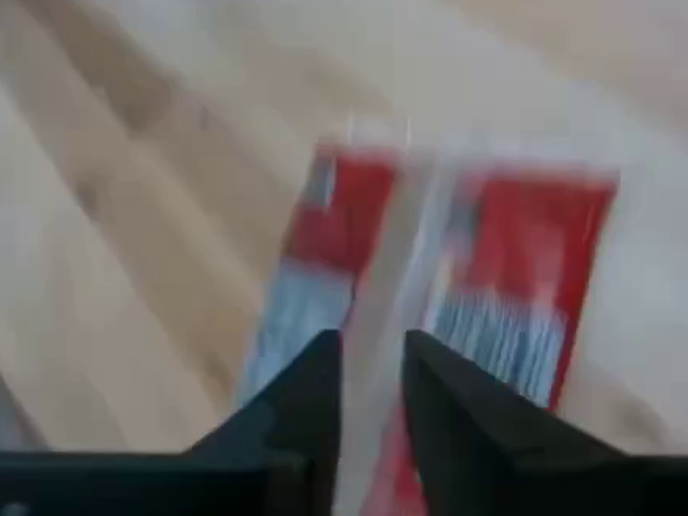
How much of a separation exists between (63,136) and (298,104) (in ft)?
0.482

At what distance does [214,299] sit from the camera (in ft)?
0.663

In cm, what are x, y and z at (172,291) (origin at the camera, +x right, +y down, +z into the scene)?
(-7.3, 1.4, 21.0)

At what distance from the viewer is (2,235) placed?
27.2 centimetres

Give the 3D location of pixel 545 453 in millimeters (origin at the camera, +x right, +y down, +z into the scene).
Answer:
(25, 24, 63)

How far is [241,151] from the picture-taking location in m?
0.224

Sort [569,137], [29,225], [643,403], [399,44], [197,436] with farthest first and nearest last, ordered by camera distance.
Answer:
[29,225] > [399,44] > [569,137] > [643,403] > [197,436]

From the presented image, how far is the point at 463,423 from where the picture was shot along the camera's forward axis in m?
0.079

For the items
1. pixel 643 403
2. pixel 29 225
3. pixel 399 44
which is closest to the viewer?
pixel 643 403

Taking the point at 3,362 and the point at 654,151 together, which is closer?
the point at 654,151

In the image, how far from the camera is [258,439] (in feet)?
0.200

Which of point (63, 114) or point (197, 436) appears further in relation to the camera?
point (63, 114)

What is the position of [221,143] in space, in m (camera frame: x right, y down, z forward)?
(-0.056, -0.052, 0.229)

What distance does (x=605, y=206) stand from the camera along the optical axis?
6.39 inches

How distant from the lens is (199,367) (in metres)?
0.195

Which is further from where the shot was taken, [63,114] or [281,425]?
[63,114]

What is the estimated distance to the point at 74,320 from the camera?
23.0 cm

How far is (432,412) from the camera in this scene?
0.301ft

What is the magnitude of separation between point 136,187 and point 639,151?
0.209m

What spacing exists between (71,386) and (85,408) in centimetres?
1.5

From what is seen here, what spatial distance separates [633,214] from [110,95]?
255 millimetres

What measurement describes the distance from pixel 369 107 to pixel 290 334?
0.317ft

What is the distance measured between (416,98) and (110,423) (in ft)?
0.598
